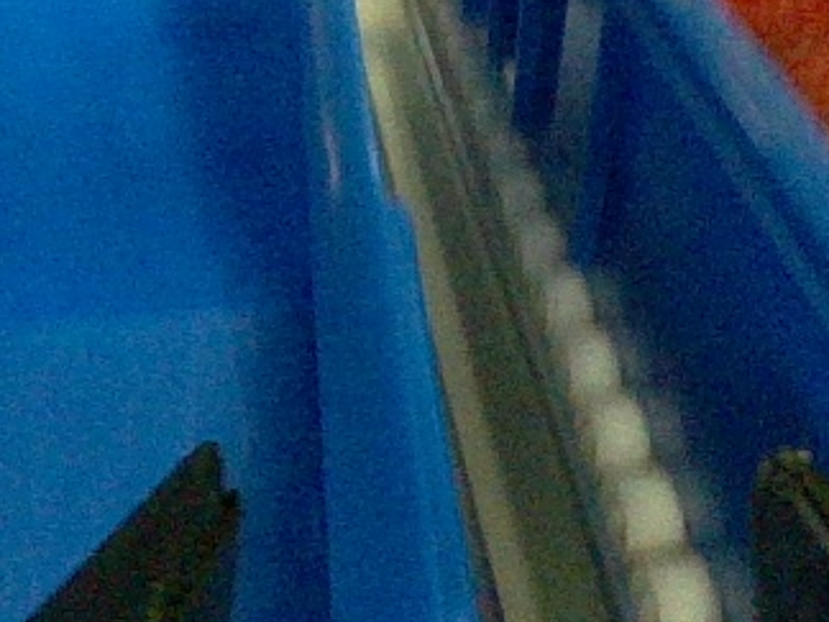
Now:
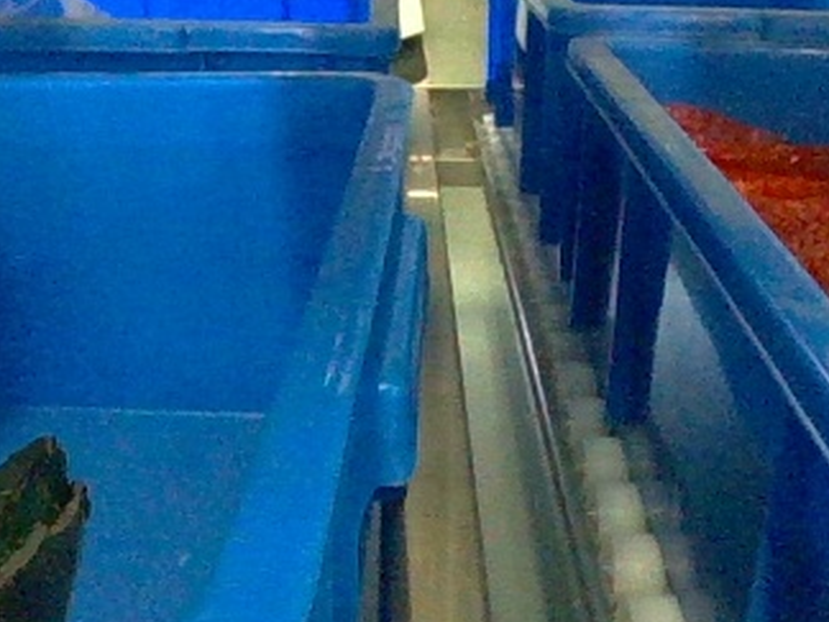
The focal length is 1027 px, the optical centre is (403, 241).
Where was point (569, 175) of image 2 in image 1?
out of view
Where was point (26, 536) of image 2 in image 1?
on the gripper
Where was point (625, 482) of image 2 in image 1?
[594, 328]
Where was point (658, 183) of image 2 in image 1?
[672, 53]
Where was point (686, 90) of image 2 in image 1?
out of view
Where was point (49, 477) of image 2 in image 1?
on the gripper
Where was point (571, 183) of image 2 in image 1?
out of view
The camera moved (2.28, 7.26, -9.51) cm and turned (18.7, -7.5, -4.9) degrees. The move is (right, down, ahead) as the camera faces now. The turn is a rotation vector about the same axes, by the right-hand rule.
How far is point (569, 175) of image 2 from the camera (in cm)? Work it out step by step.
Same point in image 1: out of view, so can't triangulate
Estimated depth ≈ 62.9 cm
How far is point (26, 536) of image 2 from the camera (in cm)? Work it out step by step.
Same point in image 1: it moves with the camera, so can't triangulate
Estimated depth ≈ 8.8 cm
